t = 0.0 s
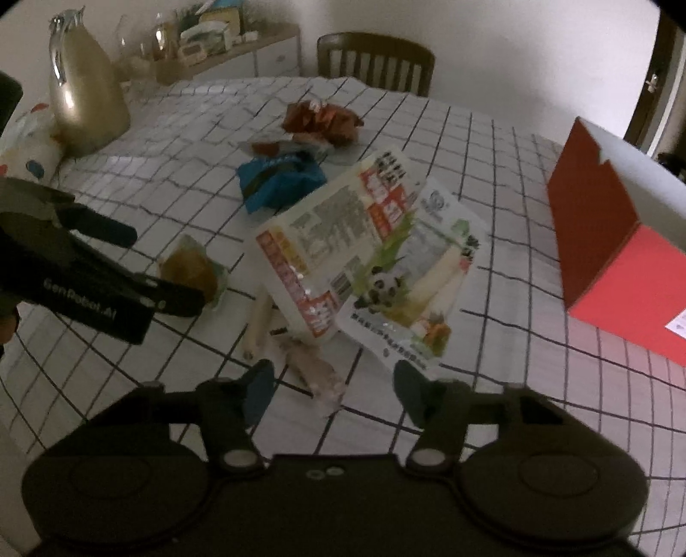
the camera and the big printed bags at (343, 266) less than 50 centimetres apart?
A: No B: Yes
B
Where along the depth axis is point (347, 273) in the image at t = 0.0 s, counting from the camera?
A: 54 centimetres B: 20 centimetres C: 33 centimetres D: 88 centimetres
B
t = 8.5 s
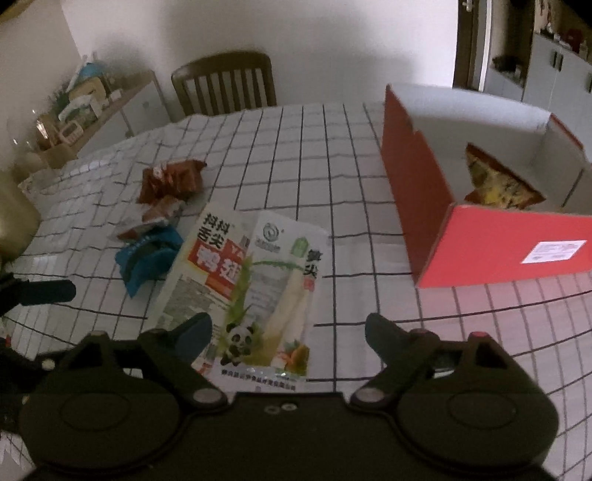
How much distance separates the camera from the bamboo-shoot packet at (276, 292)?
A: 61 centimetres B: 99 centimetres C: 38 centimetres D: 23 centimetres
D
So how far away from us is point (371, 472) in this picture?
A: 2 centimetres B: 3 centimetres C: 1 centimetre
B
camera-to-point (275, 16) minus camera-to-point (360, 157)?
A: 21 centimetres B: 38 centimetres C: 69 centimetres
B
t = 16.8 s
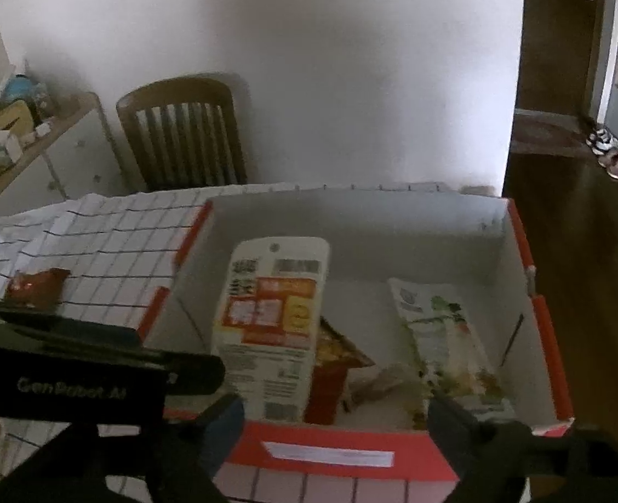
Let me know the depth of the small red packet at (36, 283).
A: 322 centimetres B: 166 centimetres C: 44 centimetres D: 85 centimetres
C
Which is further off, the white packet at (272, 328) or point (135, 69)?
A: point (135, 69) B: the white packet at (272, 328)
A
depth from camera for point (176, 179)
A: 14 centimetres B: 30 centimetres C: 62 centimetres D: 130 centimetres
D
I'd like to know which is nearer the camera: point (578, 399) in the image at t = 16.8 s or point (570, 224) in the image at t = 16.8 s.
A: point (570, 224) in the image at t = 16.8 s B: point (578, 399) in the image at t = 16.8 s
B
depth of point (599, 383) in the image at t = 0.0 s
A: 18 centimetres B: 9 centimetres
A
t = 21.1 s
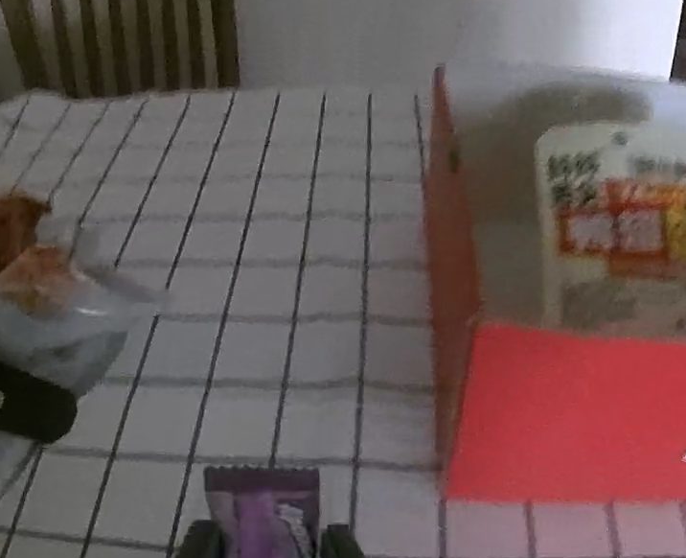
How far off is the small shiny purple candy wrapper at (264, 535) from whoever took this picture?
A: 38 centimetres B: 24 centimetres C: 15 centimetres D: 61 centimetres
C
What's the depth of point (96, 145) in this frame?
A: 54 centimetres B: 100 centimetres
A
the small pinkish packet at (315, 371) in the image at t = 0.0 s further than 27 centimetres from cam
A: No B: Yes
A
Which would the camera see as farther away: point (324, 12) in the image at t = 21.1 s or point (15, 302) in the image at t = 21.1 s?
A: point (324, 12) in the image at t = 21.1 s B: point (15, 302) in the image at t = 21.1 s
A
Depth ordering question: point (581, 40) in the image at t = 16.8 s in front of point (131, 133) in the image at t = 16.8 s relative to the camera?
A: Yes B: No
B
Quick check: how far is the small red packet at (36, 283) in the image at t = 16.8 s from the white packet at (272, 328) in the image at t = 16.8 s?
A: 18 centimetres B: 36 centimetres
B
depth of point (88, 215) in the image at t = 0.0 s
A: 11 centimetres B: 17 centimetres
B
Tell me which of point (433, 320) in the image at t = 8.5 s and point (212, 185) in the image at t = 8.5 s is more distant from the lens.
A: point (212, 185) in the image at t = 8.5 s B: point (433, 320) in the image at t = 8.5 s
A
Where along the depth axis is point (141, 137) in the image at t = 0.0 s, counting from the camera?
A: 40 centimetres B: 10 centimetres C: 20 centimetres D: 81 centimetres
A
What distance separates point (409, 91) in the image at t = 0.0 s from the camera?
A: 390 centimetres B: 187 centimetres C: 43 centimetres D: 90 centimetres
D
